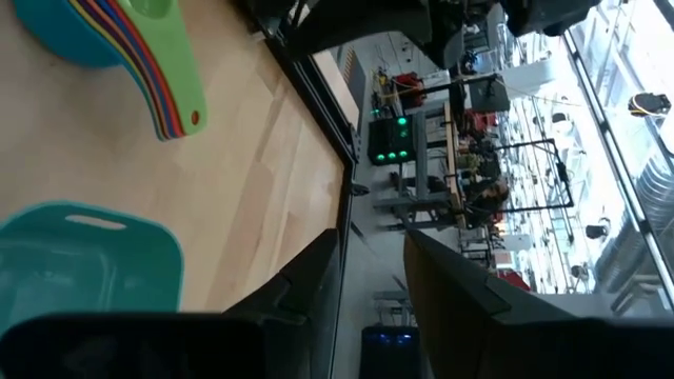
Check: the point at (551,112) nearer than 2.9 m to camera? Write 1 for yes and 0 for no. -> 0
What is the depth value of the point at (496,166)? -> It's 3.51 m away.
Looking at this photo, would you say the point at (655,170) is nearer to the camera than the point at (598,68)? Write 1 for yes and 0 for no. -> 1
